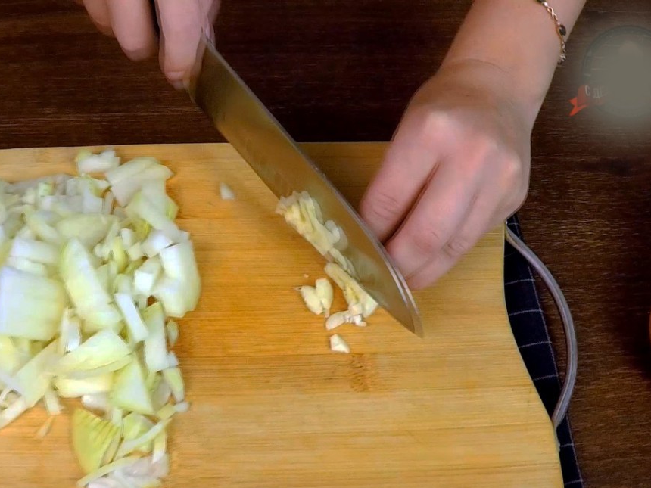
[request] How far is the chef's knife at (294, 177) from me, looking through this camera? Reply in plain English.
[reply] From the viewpoint of this photo, the chef's knife at (294, 177) is 15.9 inches away.
